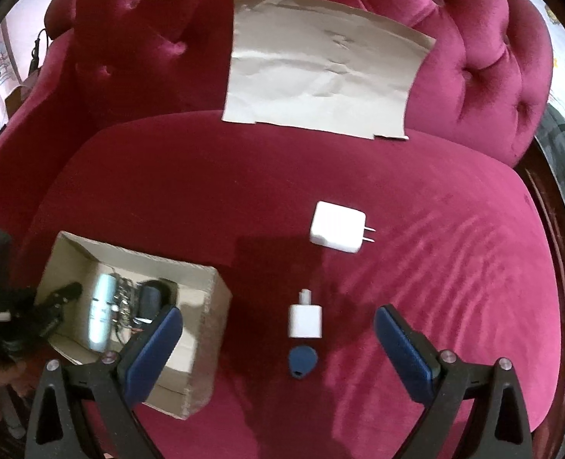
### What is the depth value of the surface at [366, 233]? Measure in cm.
25.7

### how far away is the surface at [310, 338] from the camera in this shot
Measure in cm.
20.7

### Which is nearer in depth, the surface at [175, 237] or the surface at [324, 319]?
surface at [324, 319]

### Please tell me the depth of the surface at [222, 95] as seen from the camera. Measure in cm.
37.2

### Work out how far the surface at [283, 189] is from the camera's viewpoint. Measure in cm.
28.7

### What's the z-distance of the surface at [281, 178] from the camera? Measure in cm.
29.5

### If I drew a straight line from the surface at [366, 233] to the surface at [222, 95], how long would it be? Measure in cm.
34.4

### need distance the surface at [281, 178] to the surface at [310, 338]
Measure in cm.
19.2

